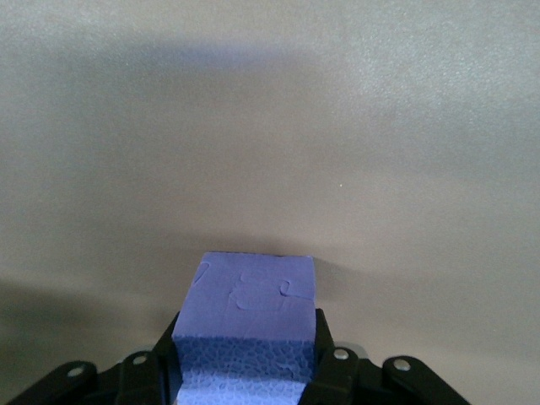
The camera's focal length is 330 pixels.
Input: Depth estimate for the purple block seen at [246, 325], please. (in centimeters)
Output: 12.6
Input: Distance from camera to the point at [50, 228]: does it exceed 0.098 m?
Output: Yes
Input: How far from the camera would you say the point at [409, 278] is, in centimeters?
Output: 17.9
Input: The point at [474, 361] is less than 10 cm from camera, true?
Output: No
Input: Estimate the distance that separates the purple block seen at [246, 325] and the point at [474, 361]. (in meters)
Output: 0.162
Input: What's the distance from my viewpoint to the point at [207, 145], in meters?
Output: 0.156
